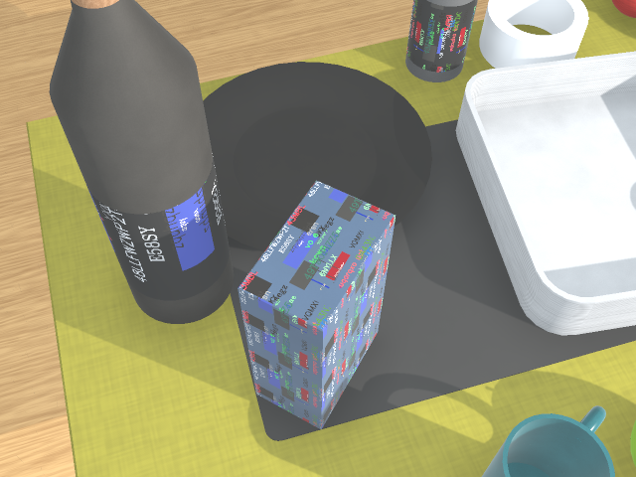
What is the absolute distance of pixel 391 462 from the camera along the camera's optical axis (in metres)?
0.537

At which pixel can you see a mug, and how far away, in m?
(554, 448), 0.494 m

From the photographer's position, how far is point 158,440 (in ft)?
1.791

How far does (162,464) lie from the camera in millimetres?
536

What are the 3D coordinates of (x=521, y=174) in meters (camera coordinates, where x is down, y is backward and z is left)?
(-0.061, -0.688, -0.194)

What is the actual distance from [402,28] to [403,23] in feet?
0.077

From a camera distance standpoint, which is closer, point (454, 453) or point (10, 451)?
point (454, 453)

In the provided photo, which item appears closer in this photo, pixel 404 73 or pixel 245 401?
pixel 245 401

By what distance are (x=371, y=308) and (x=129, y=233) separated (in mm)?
178

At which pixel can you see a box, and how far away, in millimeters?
[316, 301], 424 millimeters

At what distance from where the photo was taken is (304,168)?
69.0 cm

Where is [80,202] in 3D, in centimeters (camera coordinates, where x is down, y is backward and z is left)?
(-3.4, -67.4, 22.2)

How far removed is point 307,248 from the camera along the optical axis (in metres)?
0.445

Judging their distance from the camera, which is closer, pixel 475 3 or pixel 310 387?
pixel 310 387

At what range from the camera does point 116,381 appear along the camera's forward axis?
0.573 m

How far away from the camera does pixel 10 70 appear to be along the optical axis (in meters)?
2.092

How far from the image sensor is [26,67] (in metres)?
2.100

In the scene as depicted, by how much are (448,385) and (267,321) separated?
19.5 centimetres

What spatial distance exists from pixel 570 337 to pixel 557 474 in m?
0.123
